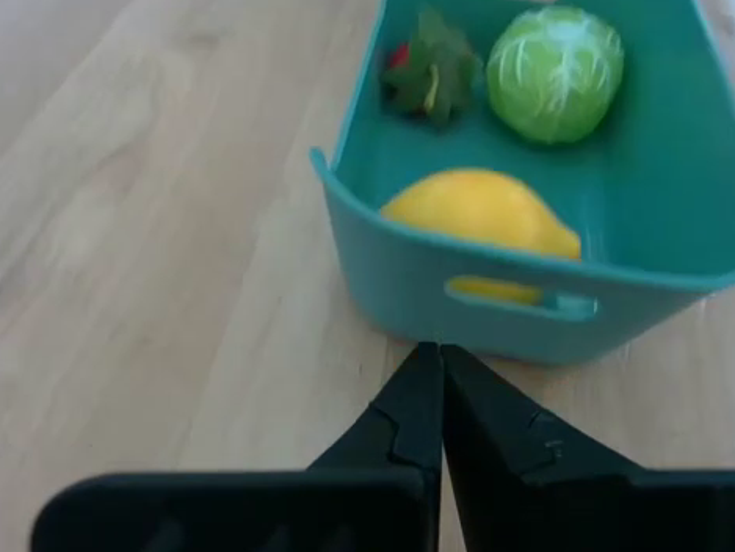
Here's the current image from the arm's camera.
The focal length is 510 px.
Query: How far apart are the surface at (x=444, y=188) and the surface at (x=729, y=35) in real space, point to point? (in centimeters) Round it. Spell it out.
Result: twenty-five centimetres
Query: How far from the camera would you say the surface at (x=489, y=137) is? (in centimeters) Round it. Spell it out.
Result: twenty centimetres
Query: Give me the direct distance from the surface at (x=66, y=389) to the surface at (x=286, y=334). (in centimeters) Round it. Spell it out.
Result: six centimetres
Query: From the camera, how far is the surface at (x=444, y=188)? (in centimeters) Round it. Spell it out.
Result: fourteen centimetres
Query: If you stretched a string from the surface at (x=489, y=137) straight to the surface at (x=690, y=182), how long would it be? (in centimeters) Round it. Spell it out.
Result: eight centimetres
Query: Give me the range from the camera to the surface at (x=704, y=159). (in centimeters) Round it. Spell it out.
Result: thirteen centimetres
Query: Along the camera's optical axis, how much farther is the surface at (x=729, y=35) than the surface at (x=66, y=389)? (in centimeters) Round it. Spell it out.
Result: thirteen centimetres
